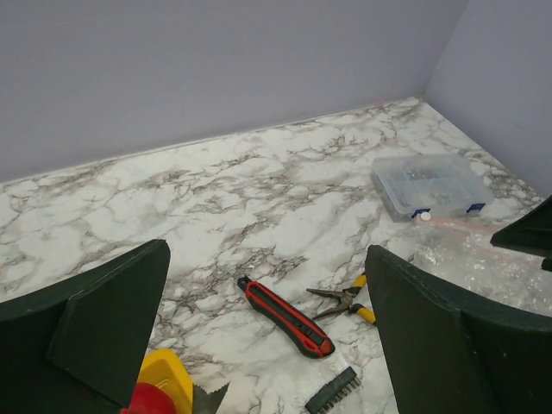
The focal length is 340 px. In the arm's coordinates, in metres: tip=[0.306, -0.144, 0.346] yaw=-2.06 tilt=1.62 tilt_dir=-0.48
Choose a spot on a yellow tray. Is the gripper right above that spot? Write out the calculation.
Yellow tray: at (164, 371)
Going straight down, the gripper lands: below the picture
Error right in the picture ≈ -0.084 m
Error up in the picture ≈ 0.031 m
Picture right, in the arm's axes = (cos(yaw), sin(yaw)) = (cos(-2.06), sin(-2.06)) = (-0.470, -0.883)
Picture up, in the arm's axes = (-sin(yaw), cos(yaw)) = (0.883, -0.470)
Move = error right × picture right + error up × picture up = -0.084 × (-0.470, -0.883) + 0.031 × (0.883, -0.470) = (0.067, 0.060) m
New position = tip + move = (0.306, -0.144) + (0.067, 0.060) = (0.373, -0.084) m
Length of the move = √(0.067² + 0.060²) = 0.090 m
Lined up (within 0.02 m)? 0.090 ≥ 0.02, so no
